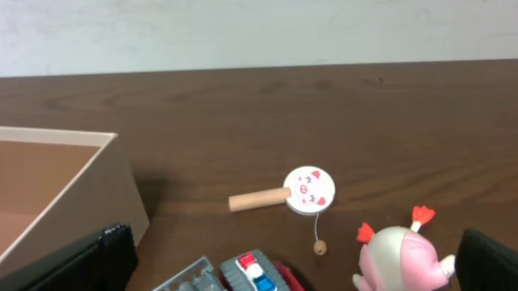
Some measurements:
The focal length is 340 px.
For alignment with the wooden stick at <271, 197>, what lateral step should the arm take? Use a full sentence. Relative to the jaws, the side-to-side position of the wooden stick at <271, 197> is 0.020m to the left.
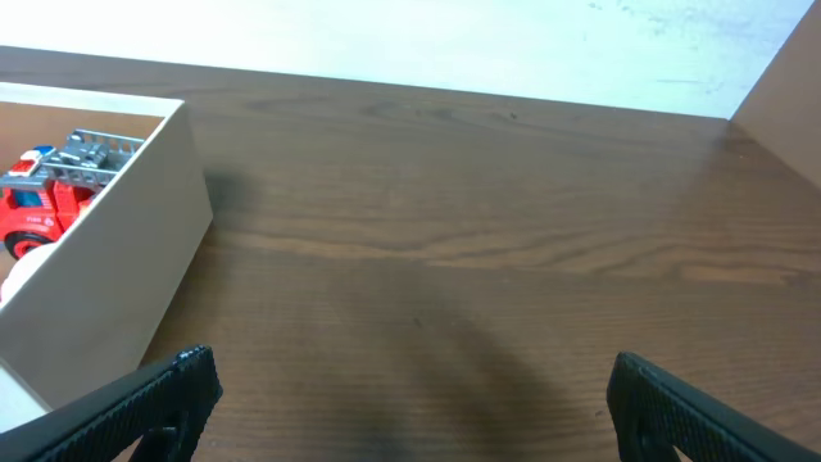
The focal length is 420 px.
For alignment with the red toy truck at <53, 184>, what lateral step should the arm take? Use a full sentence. Relative to the jaws, the side-to-side position of the red toy truck at <53, 184> is 0.215m to the left.
